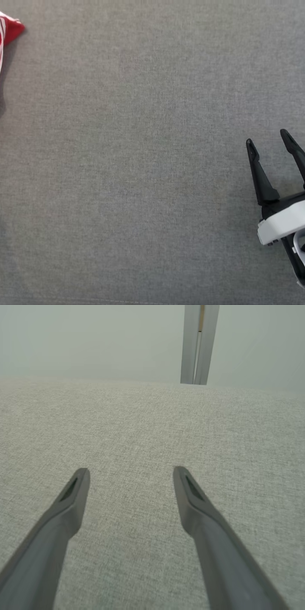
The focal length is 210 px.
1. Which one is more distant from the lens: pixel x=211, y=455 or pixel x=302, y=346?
Pixel x=302, y=346.
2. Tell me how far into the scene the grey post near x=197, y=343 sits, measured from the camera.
Roughly 54.3 cm.
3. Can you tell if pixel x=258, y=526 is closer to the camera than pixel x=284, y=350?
Yes.
